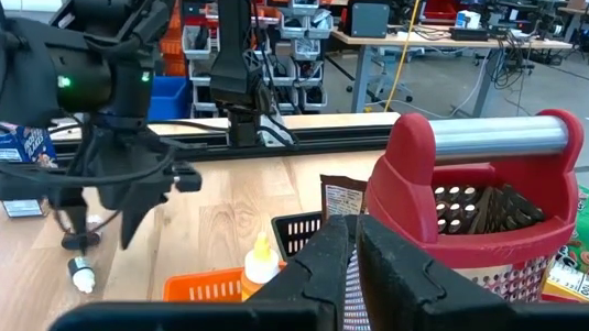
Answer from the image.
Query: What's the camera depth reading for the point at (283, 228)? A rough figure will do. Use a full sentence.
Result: From the lens, the point at (283, 228) is about 409 millimetres away.
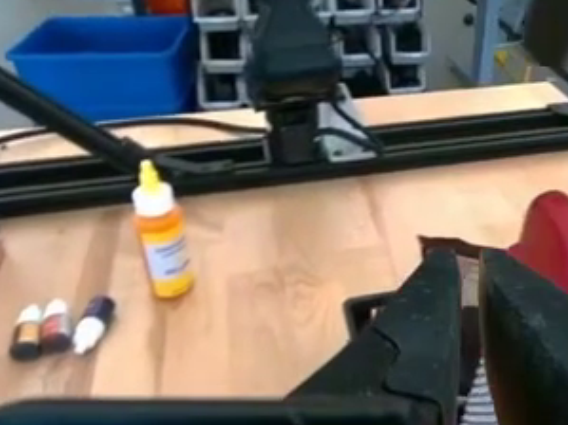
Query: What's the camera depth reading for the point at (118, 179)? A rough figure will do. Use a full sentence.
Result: From the lens, the point at (118, 179) is about 653 millimetres away.
